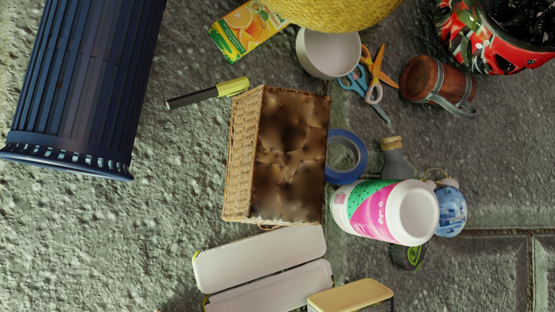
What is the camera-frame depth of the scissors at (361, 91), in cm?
68.4
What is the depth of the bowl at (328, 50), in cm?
63.5
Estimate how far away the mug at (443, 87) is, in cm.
69.4
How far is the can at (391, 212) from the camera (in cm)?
58.7
